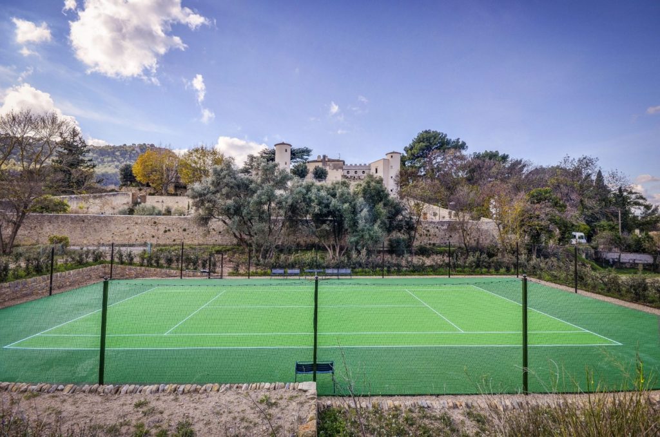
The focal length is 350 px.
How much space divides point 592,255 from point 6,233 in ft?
131

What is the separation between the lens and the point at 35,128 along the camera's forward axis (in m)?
20.4

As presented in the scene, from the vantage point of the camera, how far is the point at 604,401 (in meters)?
2.31

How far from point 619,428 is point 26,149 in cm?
2787

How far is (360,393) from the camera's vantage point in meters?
5.28

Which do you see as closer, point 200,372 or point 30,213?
point 200,372

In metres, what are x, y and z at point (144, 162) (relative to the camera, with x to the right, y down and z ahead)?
(-23.12, -7.04, 44.16)

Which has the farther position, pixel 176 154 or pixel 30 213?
pixel 176 154

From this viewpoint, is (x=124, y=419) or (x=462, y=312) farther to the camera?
(x=462, y=312)

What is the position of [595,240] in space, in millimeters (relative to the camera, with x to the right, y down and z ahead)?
(19447, 1626, 25891)

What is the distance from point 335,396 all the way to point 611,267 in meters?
22.7

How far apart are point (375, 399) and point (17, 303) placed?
38.5 ft

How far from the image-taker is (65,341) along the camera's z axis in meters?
7.77

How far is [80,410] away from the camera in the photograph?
4.39 m

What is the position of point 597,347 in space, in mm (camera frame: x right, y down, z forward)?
(5658, 2737, 7496)

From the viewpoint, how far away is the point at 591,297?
12.7 metres

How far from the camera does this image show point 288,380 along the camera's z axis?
224 inches

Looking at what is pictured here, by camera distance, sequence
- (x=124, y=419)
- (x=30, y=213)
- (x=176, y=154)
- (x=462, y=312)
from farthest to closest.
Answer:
(x=176, y=154), (x=30, y=213), (x=462, y=312), (x=124, y=419)

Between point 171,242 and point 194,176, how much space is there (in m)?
17.2

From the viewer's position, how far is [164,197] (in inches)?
1479

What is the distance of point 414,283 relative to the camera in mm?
15562

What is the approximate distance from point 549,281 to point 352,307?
10.5 m

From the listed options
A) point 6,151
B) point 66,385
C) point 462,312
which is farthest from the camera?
point 6,151
